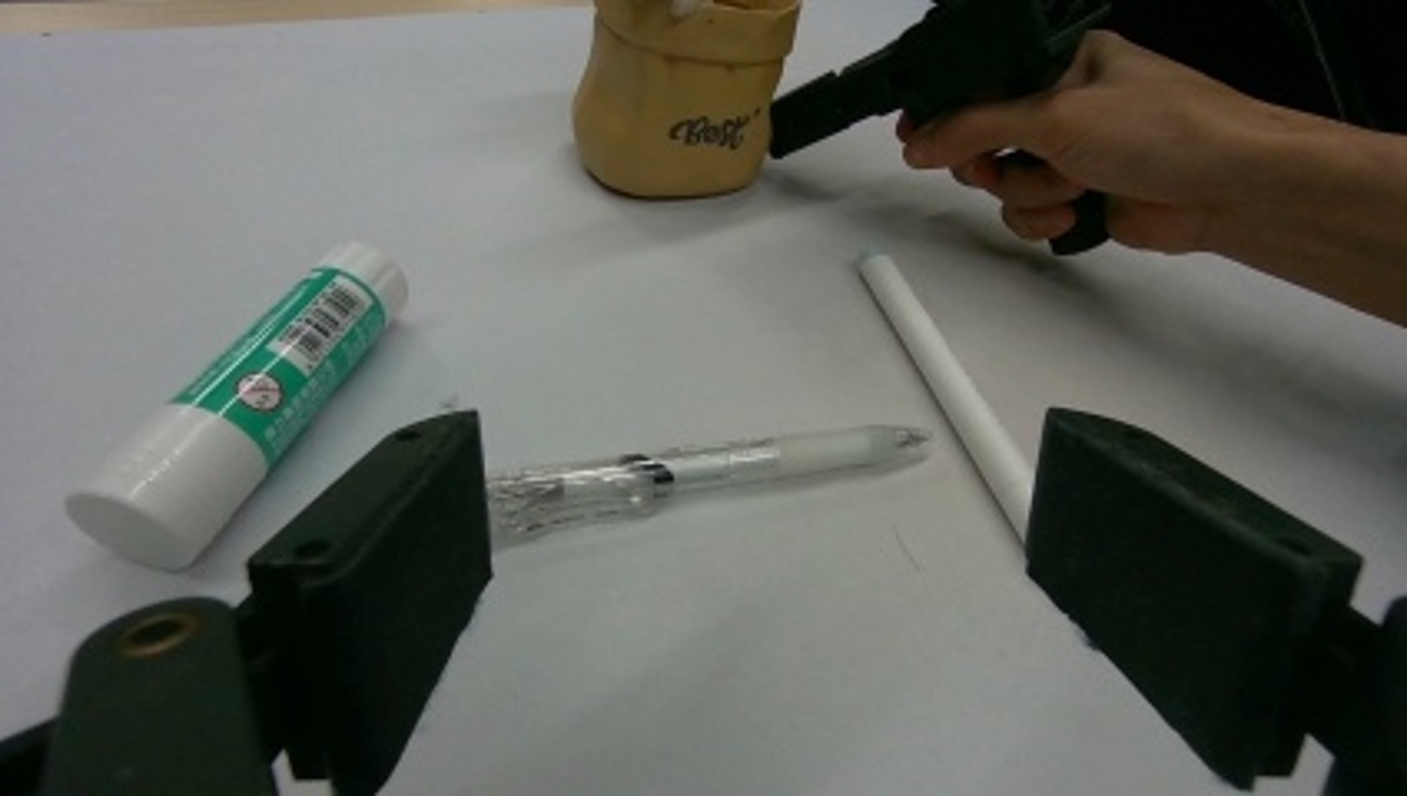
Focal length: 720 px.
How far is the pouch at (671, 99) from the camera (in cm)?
28.7
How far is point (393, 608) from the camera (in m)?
0.071
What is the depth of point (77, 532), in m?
0.156
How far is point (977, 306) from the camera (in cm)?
28.8
